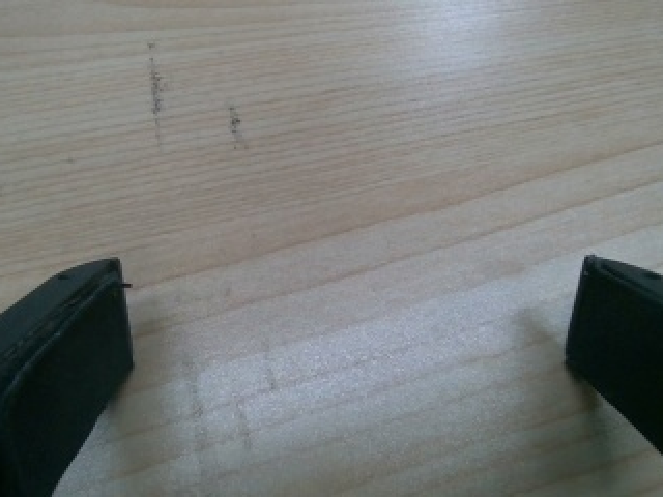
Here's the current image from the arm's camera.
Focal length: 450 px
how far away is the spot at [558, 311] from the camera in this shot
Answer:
0.104 m.
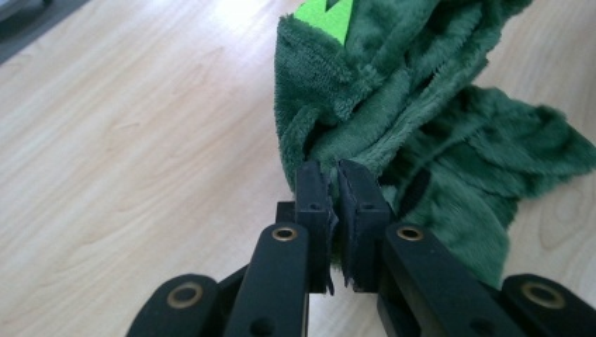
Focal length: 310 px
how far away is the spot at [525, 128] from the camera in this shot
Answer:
0.179 m.
